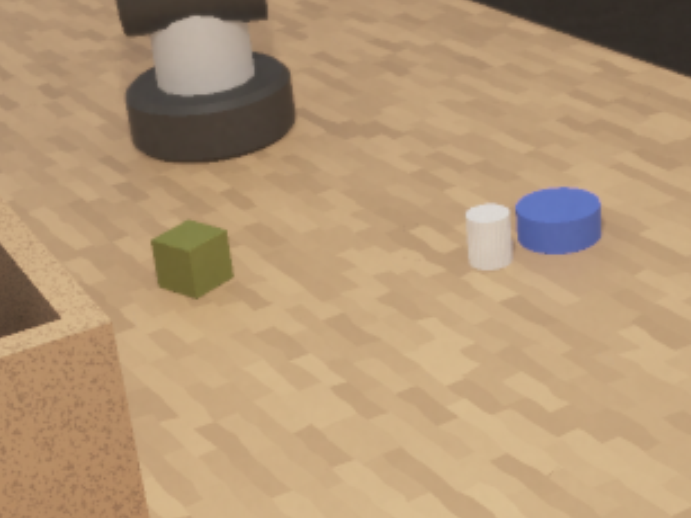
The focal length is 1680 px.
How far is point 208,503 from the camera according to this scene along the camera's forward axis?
0.644m

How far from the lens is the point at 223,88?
95.6cm

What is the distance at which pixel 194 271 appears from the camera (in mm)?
796

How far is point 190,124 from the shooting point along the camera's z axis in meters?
0.942
